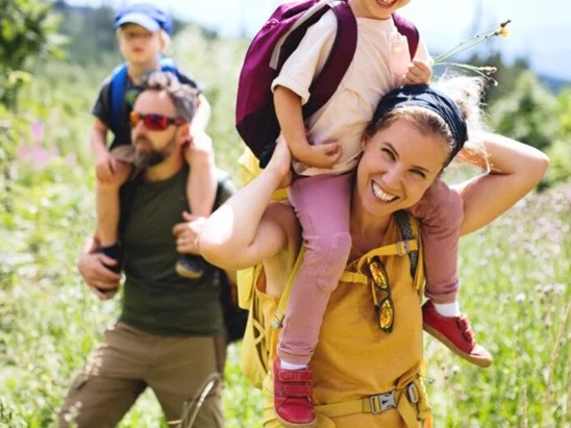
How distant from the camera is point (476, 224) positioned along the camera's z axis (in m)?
2.23

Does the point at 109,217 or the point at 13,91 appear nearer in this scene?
the point at 109,217

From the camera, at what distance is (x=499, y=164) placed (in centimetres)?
221

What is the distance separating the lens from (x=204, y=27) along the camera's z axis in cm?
2823

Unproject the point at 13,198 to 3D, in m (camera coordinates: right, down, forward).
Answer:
(-2.37, -0.14, 6.36)

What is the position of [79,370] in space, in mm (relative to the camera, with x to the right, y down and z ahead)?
(-1097, 832, 3928)

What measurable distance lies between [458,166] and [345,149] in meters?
0.42

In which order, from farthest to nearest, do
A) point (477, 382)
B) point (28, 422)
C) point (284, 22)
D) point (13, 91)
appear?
point (13, 91)
point (477, 382)
point (28, 422)
point (284, 22)

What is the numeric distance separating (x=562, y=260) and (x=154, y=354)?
3.26 metres

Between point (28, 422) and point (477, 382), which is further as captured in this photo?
point (477, 382)

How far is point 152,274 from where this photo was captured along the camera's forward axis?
3.24 m

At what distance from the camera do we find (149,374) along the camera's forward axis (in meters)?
3.20

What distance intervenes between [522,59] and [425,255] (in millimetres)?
34168

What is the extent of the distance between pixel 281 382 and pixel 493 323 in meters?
2.70

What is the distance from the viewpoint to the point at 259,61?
2.00m

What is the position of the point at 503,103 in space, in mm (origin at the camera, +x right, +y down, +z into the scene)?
(6195, -3139, 20885)

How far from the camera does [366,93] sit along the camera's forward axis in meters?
2.00

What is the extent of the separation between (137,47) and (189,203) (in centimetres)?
93

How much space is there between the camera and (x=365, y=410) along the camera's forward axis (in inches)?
81.0

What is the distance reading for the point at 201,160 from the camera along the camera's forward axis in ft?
10.5

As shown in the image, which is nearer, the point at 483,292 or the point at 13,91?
the point at 483,292

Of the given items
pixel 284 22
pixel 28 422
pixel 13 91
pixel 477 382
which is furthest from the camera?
pixel 13 91

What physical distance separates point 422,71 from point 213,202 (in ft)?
4.78
